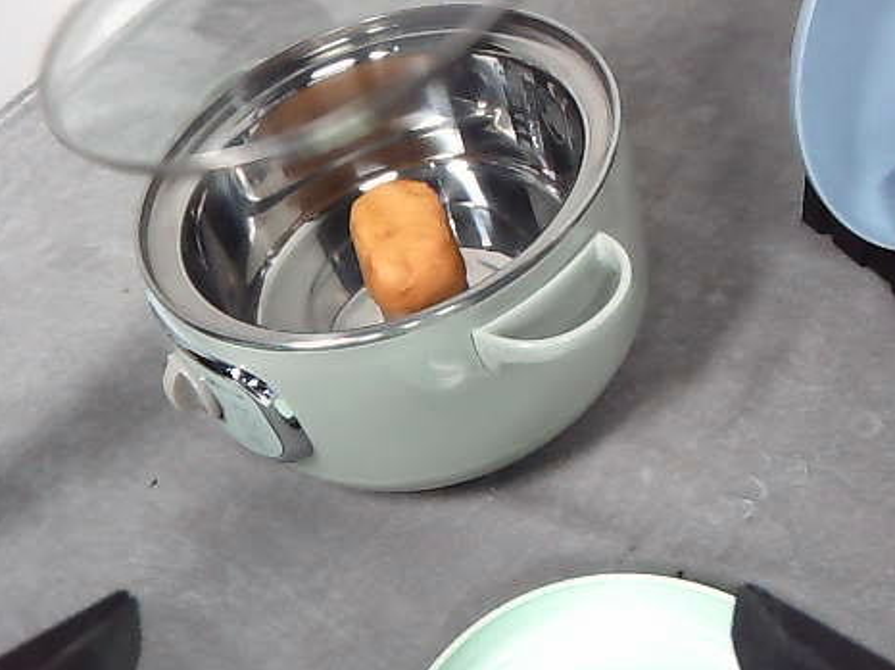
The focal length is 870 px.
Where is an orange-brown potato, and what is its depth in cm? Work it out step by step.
Position in the image: (406, 242)
Opposite edges: (359, 262), (450, 229)
Span in pixels = √((450 − 359)² + (262 − 229)²) = 97 px
True span ≈ 4.8 cm
Depth = focal length × true span / span in pixels = 870 × 4.8 / 97 = 43.1 cm
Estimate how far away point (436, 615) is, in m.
0.413
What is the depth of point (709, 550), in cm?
39.6
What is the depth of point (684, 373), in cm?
45.6
